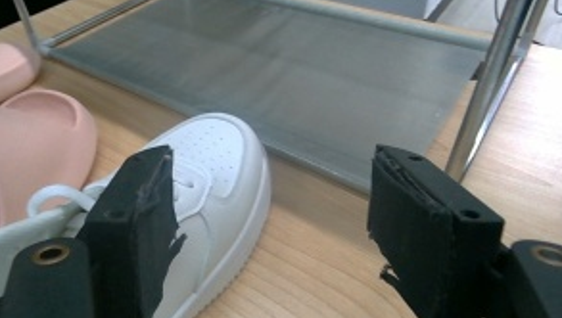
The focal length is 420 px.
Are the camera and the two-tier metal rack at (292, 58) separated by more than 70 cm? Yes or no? No
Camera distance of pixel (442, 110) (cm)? 38 cm
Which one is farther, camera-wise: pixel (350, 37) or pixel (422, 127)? Pixel (350, 37)
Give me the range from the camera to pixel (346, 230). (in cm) 29 cm
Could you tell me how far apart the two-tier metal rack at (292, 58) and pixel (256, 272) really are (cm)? 26 cm
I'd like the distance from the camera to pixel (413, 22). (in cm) 50 cm
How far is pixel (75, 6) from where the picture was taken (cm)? 58 cm
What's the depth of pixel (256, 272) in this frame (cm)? 27 cm
